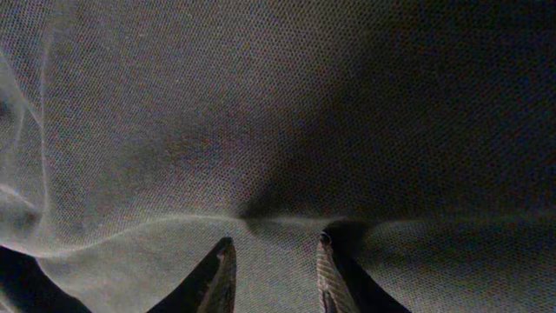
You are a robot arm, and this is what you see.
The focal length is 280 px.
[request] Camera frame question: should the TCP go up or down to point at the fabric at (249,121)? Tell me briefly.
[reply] Up, as the camera sees it.
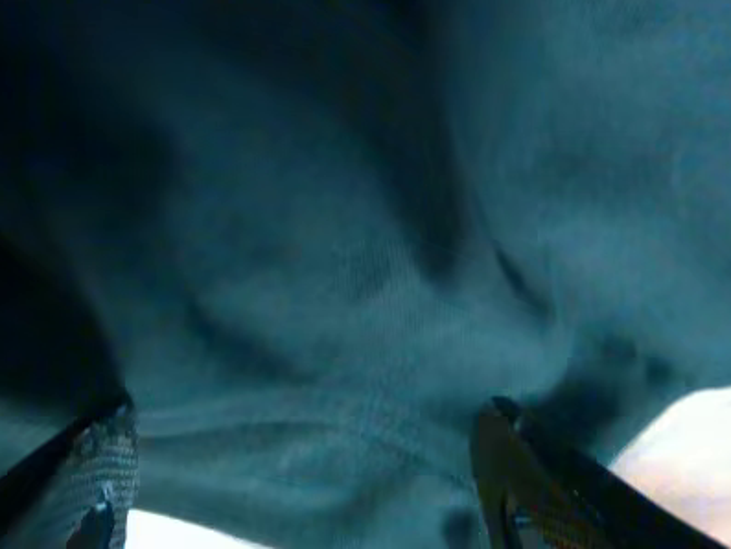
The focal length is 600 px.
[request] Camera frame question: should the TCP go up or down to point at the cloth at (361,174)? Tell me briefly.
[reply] Up, as the camera sees it.
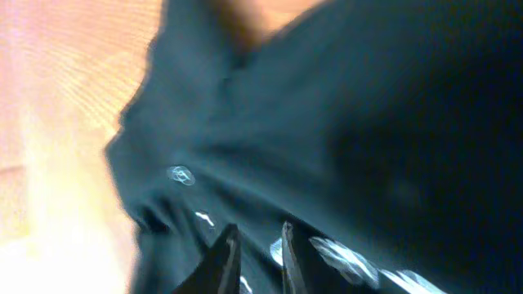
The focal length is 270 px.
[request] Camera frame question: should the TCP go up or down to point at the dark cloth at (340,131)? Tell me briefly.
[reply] Up, as the camera sees it.
